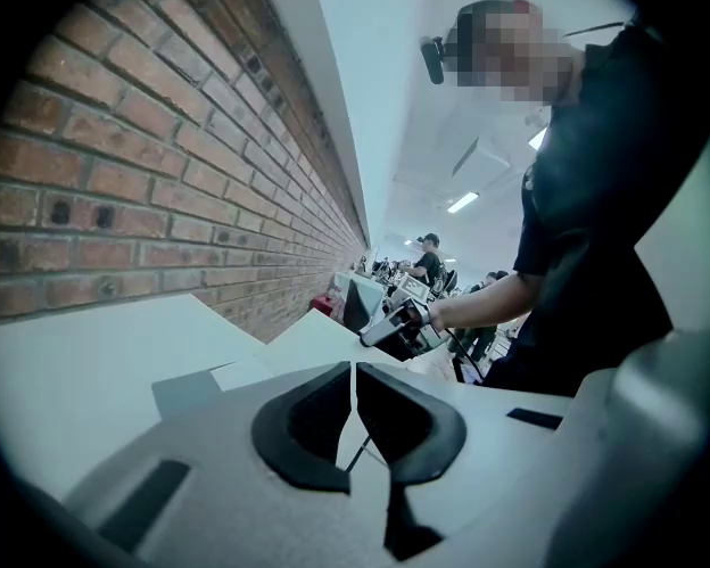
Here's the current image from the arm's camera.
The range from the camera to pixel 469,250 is 4.07 m.
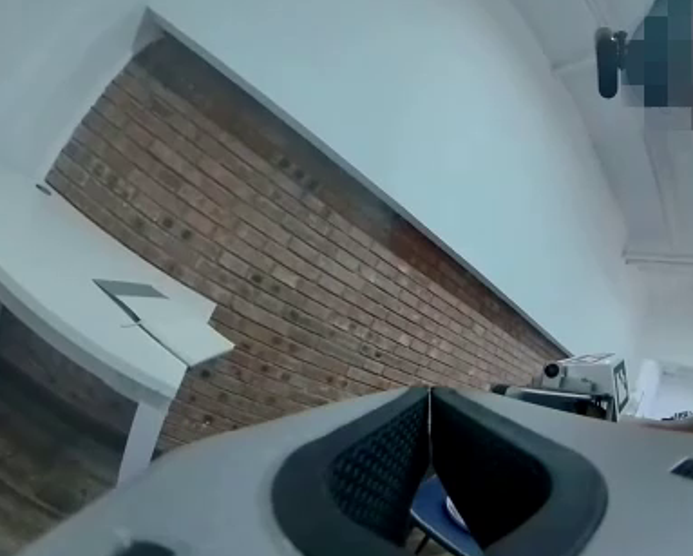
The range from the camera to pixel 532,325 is 1.48 m.
